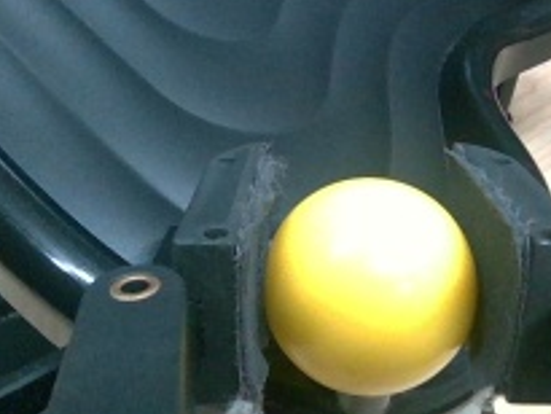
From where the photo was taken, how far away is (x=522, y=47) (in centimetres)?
20.4

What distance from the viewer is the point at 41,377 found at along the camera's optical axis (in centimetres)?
7.0

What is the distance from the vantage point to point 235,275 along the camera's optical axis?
2.87 inches

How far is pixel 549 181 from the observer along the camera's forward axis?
30.8 cm

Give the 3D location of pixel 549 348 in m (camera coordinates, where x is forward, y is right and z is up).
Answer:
(0.074, 0.035, -0.018)

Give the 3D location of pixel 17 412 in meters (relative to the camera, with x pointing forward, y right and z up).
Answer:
(0.068, -0.029, -0.023)

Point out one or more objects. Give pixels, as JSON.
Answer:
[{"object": "yellow knob", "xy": [372, 283]}]

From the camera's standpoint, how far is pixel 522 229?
72 millimetres

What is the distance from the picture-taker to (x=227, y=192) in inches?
3.36

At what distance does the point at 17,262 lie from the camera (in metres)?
0.093

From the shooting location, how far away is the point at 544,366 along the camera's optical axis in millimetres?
74
